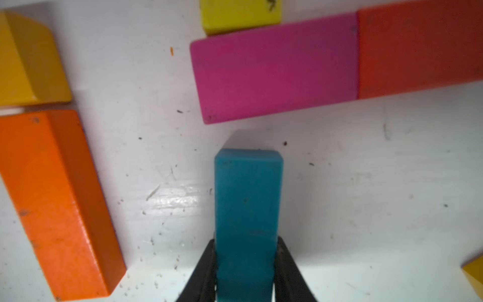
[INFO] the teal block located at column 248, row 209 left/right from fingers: Right: 0.3 cm.
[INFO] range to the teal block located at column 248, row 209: 7.1 cm.
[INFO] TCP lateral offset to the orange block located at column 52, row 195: Left: 8.1 cm.
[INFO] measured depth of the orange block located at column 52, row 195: 7.2 cm.
